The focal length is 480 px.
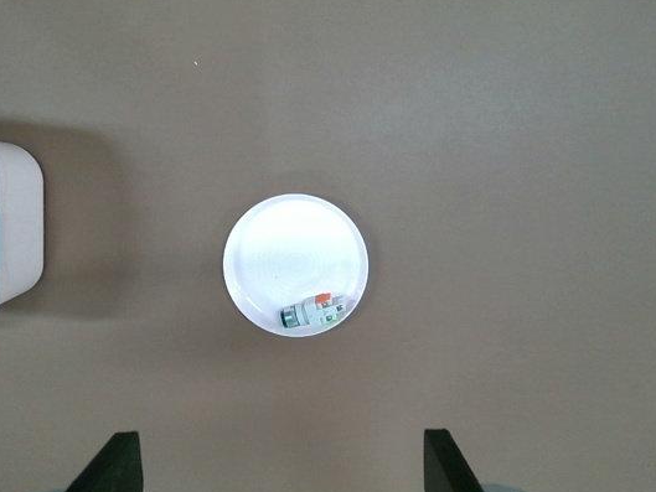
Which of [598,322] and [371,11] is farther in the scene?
[598,322]

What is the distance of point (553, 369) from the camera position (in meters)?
0.636

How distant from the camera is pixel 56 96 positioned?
1.966ft

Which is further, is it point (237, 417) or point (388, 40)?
point (237, 417)

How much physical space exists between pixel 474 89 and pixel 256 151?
276 mm

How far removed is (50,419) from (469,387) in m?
0.591

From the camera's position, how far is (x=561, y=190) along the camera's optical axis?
603mm

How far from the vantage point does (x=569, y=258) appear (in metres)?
0.615

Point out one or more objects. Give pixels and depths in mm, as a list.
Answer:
- white plate [287, 255]: 615 mm

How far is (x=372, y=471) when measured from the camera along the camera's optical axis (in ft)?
2.178

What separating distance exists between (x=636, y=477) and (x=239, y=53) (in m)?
0.770

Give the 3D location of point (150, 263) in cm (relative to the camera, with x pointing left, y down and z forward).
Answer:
(23.5, 2.3, 62.8)

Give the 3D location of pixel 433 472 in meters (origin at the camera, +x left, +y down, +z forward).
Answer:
(-0.030, 0.065, 0.136)

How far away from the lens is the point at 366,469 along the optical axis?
663 mm

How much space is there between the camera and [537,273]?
2.028 feet

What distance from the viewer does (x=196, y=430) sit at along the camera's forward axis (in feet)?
2.168

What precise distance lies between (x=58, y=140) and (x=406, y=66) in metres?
0.447
